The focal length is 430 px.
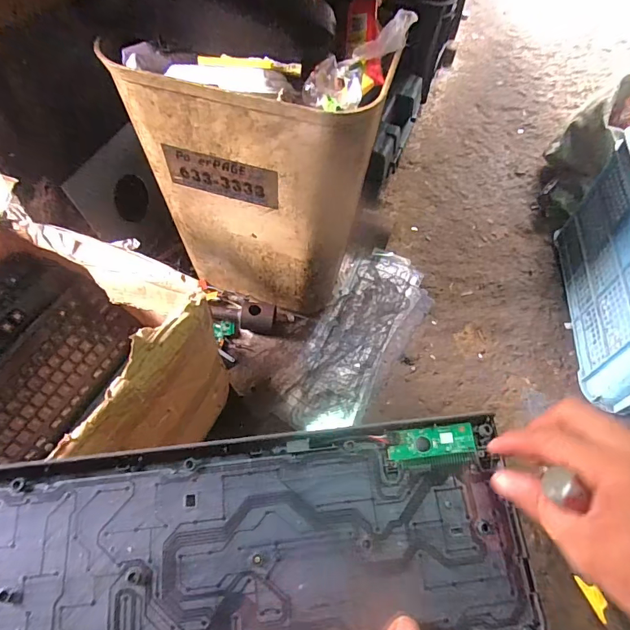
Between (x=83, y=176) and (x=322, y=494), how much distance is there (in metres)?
0.76

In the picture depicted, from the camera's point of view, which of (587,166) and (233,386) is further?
(587,166)

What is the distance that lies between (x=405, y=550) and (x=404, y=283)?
2.481ft

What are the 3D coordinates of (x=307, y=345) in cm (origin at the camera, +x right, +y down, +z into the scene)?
(-1.5, 6.3, 90.4)

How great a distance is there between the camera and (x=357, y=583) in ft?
0.91

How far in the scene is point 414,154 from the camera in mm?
1205

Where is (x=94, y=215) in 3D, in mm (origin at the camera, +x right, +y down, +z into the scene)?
(-427, -192, 835)

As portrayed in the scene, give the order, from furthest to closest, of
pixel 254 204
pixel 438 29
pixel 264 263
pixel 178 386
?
pixel 438 29 > pixel 264 263 > pixel 254 204 > pixel 178 386

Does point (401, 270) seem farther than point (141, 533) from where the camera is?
Yes

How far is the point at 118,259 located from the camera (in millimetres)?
565

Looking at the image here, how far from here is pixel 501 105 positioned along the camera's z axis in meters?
1.35

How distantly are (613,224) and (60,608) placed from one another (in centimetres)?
101.3

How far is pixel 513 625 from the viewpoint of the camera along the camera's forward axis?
0.28 meters

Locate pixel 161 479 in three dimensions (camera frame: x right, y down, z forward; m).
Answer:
(-0.105, 0.113, 0.295)

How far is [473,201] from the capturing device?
3.722 ft

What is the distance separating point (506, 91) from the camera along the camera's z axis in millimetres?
1396

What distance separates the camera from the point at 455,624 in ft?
0.90

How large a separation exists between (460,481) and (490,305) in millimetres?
759

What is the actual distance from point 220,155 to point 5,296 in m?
0.35

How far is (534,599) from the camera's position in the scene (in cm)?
28.3

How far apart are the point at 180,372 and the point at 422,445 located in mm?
312

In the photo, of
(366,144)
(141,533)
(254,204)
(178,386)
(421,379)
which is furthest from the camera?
(421,379)

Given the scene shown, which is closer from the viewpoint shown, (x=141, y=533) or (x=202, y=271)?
(x=141, y=533)
